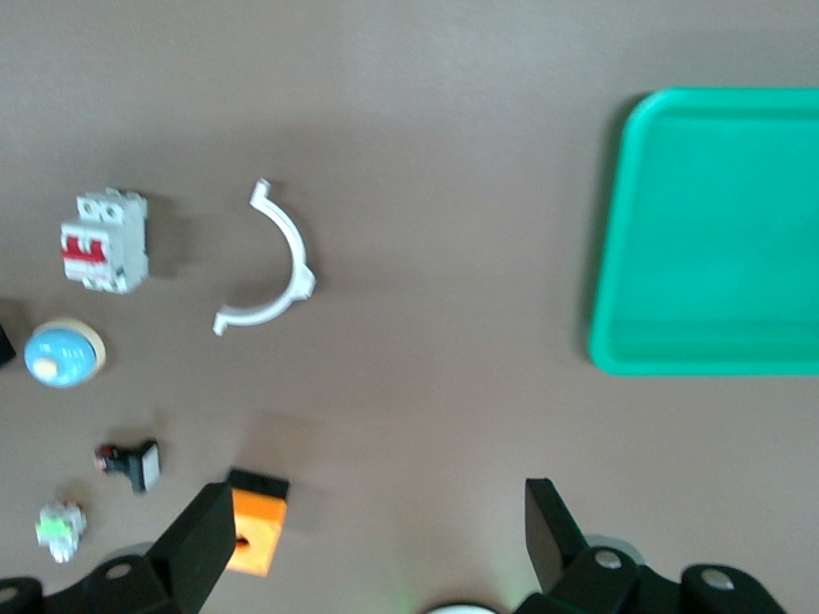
After mirroring the image top-to-bottom, is the green tray at pixel (709, 284) on the left or right side? -> right
Moving rightward in the image from the white curved clamp at pixel (302, 280), is the gripper heading away from or toward the breaker at pixel (104, 242)? -> away from
If you cut out the white curved clamp at pixel (302, 280) and the breaker at pixel (104, 242) and pasted them in a row keeping their left-to-right order, which would be leftmost, the breaker at pixel (104, 242) or the white curved clamp at pixel (302, 280)? -> the breaker
